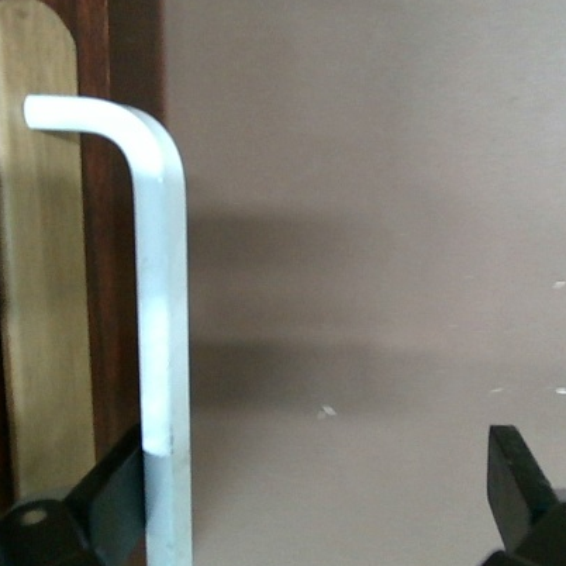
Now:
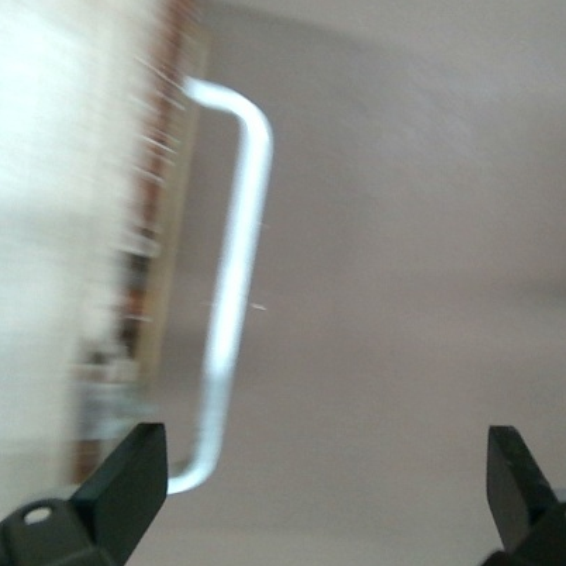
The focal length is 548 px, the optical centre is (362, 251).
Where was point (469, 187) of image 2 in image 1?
out of view
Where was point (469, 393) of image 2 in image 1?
out of view
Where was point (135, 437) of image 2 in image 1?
on the gripper
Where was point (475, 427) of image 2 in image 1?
out of view
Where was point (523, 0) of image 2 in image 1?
out of view
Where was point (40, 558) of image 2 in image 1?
on the gripper
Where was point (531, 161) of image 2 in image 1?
out of view
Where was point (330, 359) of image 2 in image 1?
out of view
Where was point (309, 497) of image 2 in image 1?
out of view
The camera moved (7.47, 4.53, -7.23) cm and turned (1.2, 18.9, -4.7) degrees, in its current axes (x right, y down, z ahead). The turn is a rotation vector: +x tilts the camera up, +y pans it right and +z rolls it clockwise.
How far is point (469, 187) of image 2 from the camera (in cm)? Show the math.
Match in image 1: out of view, so can't triangulate
Depth by eye ≈ 38.3 cm
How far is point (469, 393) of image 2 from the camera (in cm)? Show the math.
Match in image 1: out of view, so can't triangulate
Depth by eye ≈ 40.7 cm
